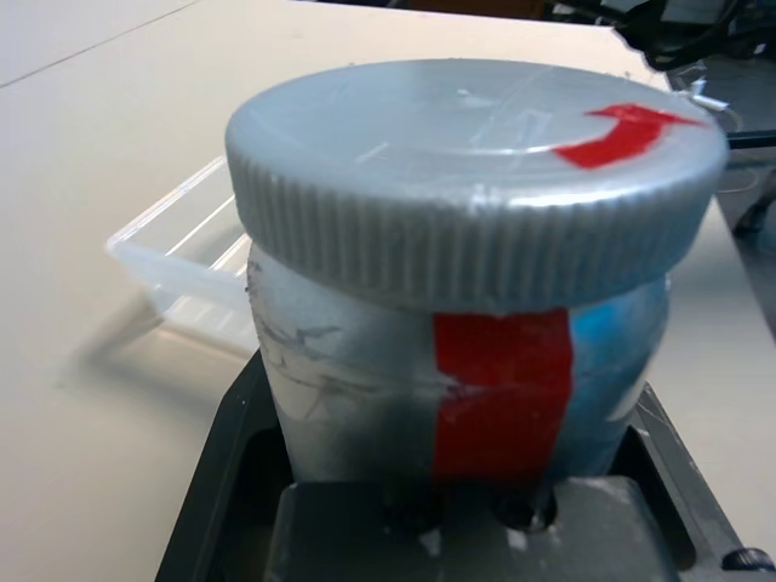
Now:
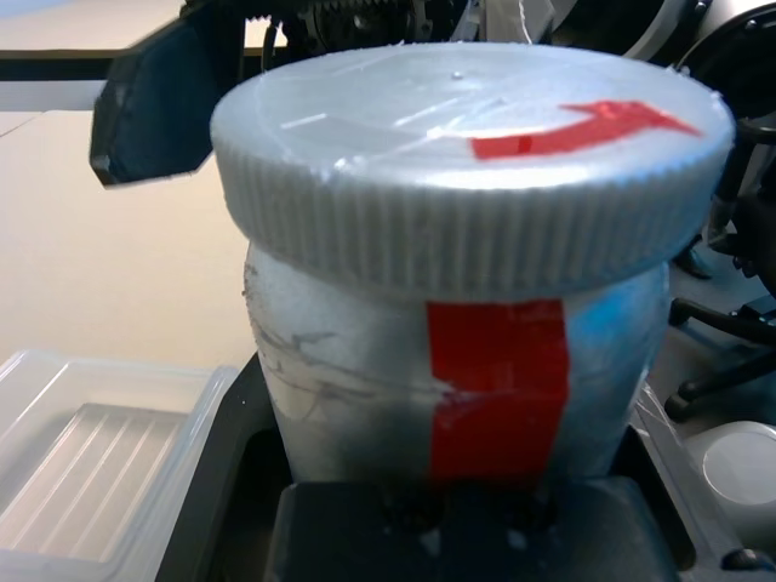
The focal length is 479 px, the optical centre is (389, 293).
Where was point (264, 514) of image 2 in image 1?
on the gripper
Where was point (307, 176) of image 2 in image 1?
moved
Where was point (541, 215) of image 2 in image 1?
moved
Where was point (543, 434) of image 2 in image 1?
on the gripper
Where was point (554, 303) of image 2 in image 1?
on the gripper
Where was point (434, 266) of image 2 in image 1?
moved
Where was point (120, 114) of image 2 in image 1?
out of view
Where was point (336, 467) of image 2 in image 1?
on the gripper
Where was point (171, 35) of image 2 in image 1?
out of view
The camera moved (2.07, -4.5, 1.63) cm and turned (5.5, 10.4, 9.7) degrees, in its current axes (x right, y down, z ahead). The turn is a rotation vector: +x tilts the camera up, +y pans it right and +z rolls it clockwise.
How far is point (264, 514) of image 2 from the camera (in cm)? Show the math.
In image 1: it moves with the camera, so can't triangulate
Depth ≈ 8.3 cm
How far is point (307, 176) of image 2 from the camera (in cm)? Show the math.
In image 1: it moved, so can't triangulate
Depth ≈ 4.8 cm
